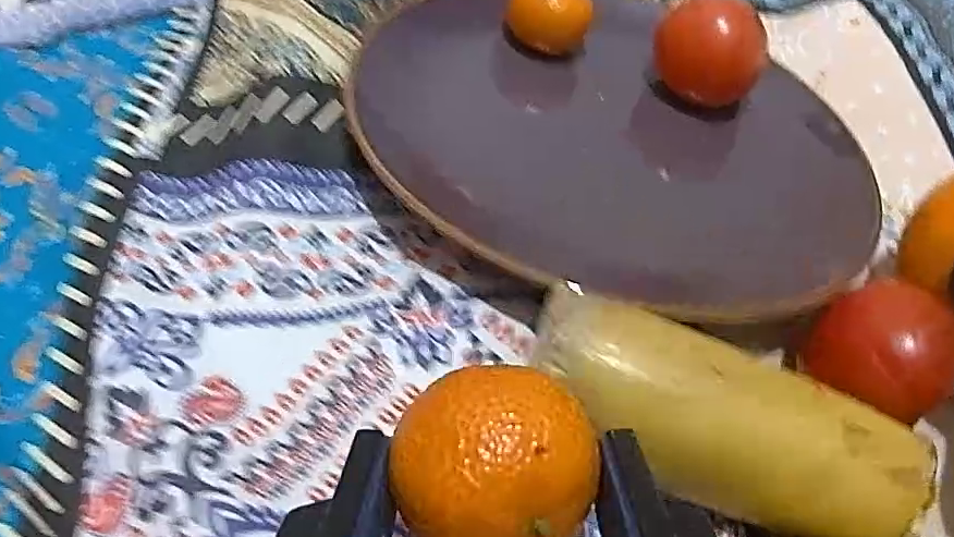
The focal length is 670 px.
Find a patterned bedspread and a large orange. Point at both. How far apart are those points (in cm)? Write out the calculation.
Patterned bedspread: at (83, 296), depth: about 16.0 cm
Large orange: at (494, 453), depth: about 10.0 cm
Gap in the image plane: about 11.7 cm
Depth gap = 16.0 - 10.0 = 6.0 cm
Total distance = sqrt(gap in the image plane^2 + depth gap^2) = sqrt(11.7^2 + 6.0^2) = 13.1 cm
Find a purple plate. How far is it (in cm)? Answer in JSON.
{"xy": [561, 168], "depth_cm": 22.1}
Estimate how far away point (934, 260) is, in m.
0.170
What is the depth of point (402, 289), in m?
0.181
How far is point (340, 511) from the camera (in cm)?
9.1
